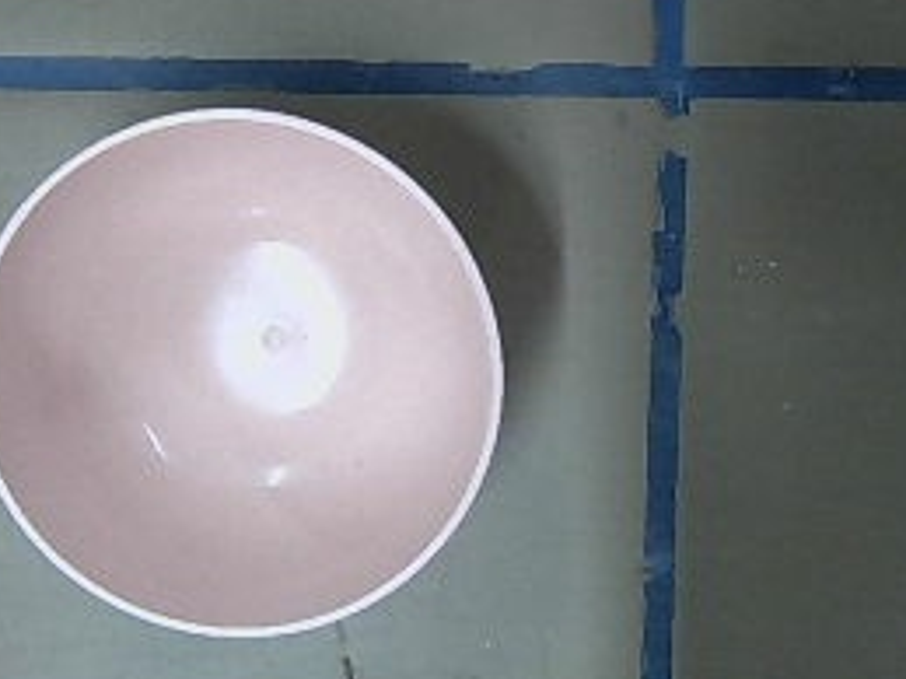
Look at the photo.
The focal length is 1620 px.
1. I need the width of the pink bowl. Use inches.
Roughly 5.9 inches.
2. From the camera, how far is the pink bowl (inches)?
Roughly 20.2 inches.
